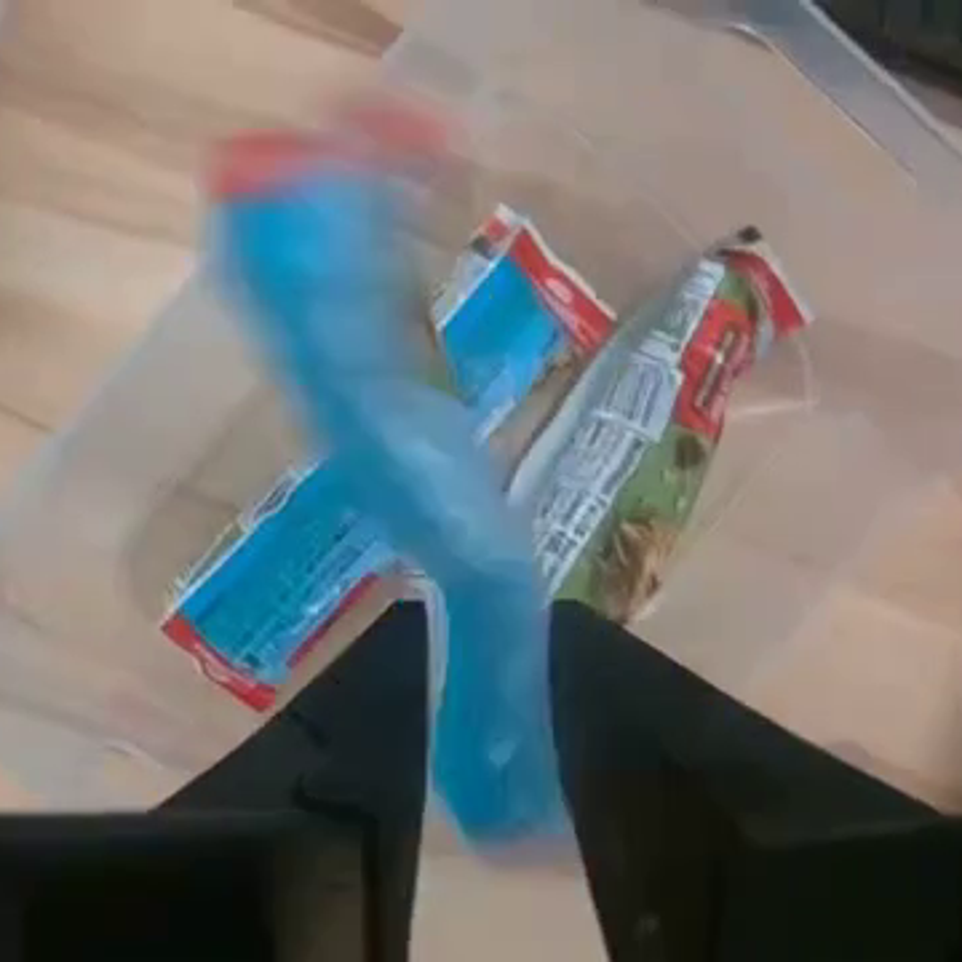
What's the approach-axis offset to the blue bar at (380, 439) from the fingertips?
3.2 inches
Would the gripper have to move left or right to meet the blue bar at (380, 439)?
left
